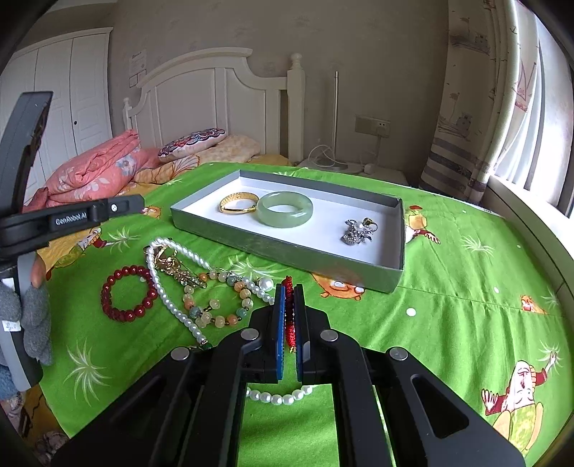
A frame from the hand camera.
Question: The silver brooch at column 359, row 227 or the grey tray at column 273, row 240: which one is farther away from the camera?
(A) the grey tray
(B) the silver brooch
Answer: B

